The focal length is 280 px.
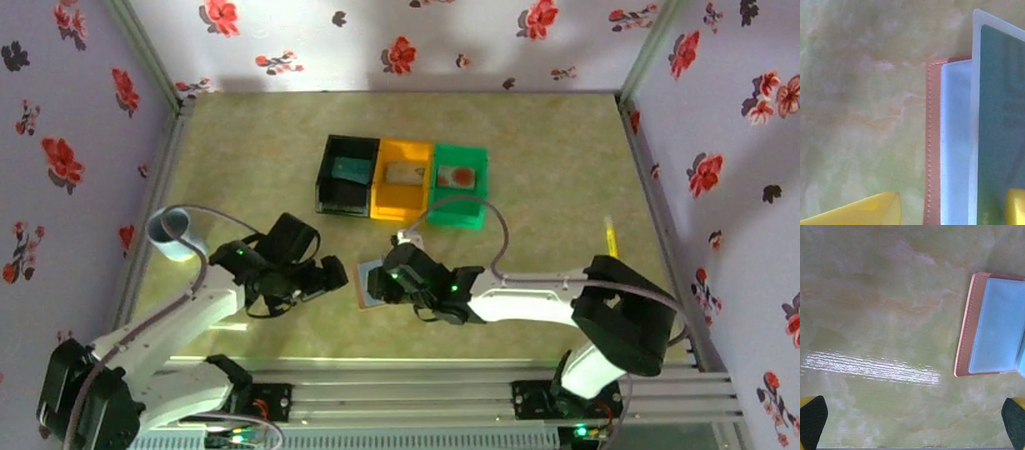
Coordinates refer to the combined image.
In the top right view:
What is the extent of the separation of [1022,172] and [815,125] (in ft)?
0.639

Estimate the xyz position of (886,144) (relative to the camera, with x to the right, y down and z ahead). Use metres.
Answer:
(-0.018, 0.023, 0.198)

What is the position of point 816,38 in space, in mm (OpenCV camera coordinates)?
(-88, -69, 264)

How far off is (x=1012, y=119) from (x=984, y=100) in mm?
16

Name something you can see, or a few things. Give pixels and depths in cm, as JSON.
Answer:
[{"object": "teal-green card", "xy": [1013, 144], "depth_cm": 9.8}, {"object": "holder", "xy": [933, 159], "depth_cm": 16.9}]

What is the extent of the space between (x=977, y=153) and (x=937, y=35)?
0.113 metres

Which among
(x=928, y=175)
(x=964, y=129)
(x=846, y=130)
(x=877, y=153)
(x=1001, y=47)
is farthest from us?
(x=846, y=130)

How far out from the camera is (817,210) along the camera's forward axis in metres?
0.237

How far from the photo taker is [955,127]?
154 mm

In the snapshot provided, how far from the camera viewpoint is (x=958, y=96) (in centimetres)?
15.4

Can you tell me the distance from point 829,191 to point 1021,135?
17.5 cm

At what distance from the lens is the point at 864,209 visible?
82 mm

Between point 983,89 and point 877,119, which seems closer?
point 983,89

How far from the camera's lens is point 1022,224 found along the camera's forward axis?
0.072 metres

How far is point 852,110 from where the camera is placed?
0.733 ft

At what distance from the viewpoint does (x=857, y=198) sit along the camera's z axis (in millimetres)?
210

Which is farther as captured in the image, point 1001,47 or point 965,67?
point 965,67

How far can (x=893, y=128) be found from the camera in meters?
0.196
